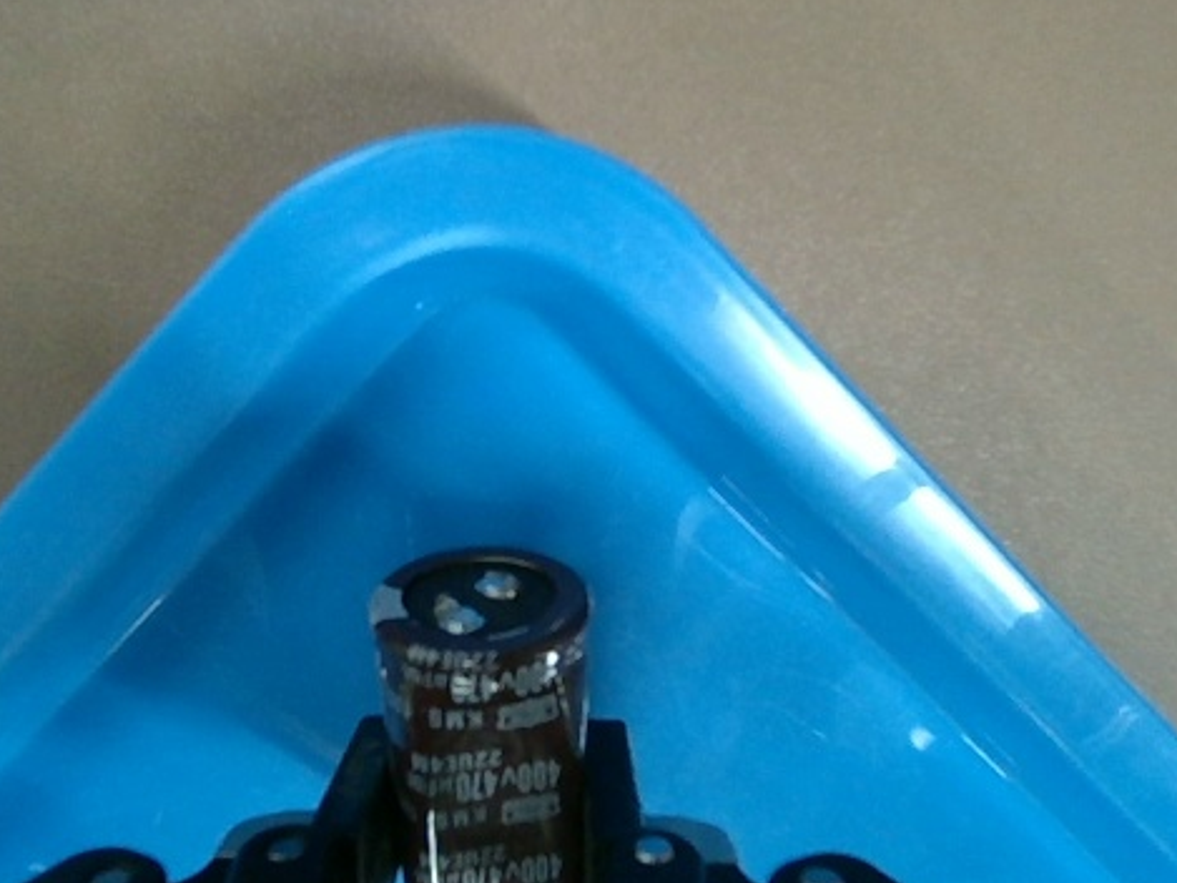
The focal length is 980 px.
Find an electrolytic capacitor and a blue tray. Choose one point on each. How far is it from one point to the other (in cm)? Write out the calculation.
Electrolytic capacitor: at (480, 773), depth ≈ 12.7 cm
Blue tray: at (794, 417), depth ≈ 11.9 cm
Difference across the image ≈ 6.1 cm
Depth difference = 12.7 − 11.9 = 0.8 cm
Straight-line distance = √(difference across the image² + depth difference²) = √(6.1² + 0.8²) = 6.2 cm
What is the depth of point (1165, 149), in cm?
14.5
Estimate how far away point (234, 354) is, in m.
0.11
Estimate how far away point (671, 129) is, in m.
0.14
